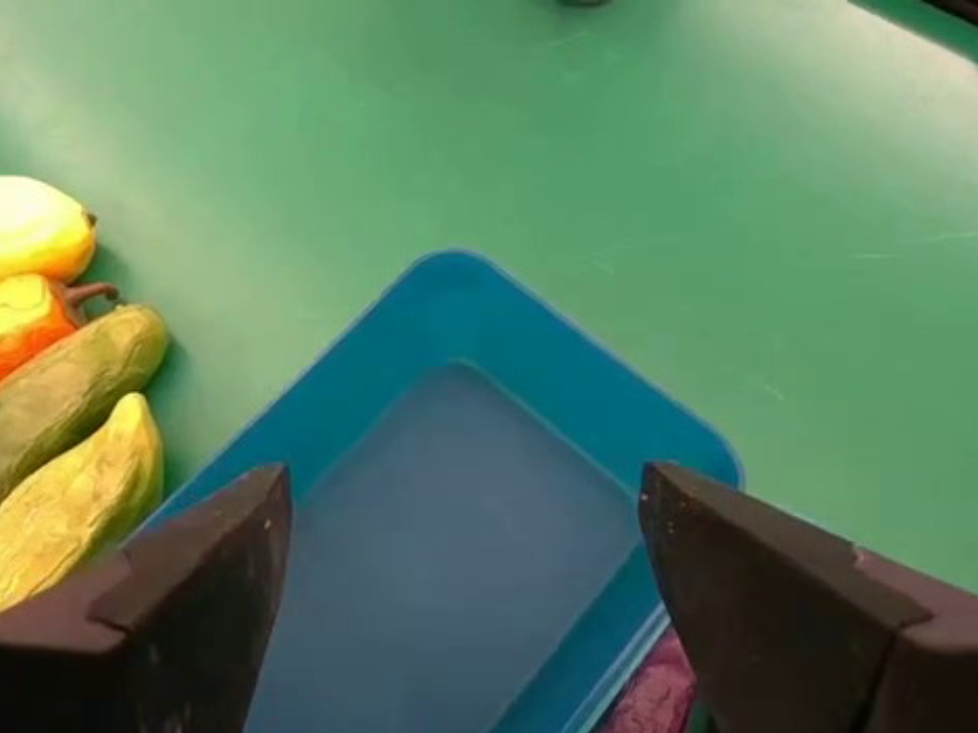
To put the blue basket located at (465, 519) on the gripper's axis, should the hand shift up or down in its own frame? Down.
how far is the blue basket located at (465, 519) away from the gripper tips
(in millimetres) 162 mm.
